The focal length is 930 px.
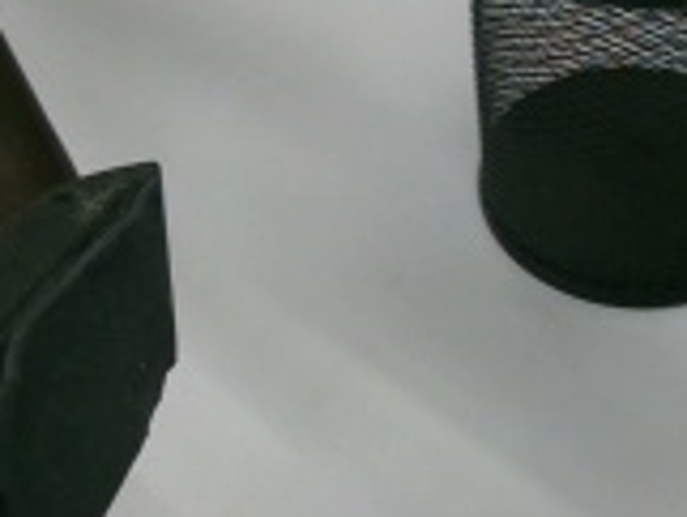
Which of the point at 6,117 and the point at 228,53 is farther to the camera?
the point at 228,53

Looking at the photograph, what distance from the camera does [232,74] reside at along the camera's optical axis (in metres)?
0.303

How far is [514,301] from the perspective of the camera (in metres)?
0.231

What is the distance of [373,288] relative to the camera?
0.791 ft

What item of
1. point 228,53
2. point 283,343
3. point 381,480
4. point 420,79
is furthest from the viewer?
point 228,53

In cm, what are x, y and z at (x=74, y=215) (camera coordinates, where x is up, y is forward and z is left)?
(0.4, 8.4, 2.3)

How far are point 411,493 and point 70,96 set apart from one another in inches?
7.00

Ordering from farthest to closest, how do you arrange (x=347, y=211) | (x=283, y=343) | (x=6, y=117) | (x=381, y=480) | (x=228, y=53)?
(x=228, y=53)
(x=347, y=211)
(x=283, y=343)
(x=381, y=480)
(x=6, y=117)

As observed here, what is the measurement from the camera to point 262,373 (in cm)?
23.2

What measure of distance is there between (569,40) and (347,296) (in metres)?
0.099

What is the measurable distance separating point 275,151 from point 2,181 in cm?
11.5

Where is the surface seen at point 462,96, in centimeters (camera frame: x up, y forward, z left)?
(5.0, 27.9, -3.7)

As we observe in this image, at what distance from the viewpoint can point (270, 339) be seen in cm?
23.7

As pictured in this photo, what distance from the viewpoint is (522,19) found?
6.56 inches

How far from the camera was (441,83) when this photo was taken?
284mm

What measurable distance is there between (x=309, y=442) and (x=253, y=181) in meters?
0.085

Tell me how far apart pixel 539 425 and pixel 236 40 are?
17.1 cm

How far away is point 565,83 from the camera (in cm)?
17.4

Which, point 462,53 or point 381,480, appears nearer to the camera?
point 381,480

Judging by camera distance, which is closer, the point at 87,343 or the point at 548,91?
the point at 87,343

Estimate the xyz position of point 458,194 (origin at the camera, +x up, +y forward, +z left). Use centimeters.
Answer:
(1.8, 25.5, -3.2)

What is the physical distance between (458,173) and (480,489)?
9.2 cm

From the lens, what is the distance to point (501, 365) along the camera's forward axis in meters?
0.221
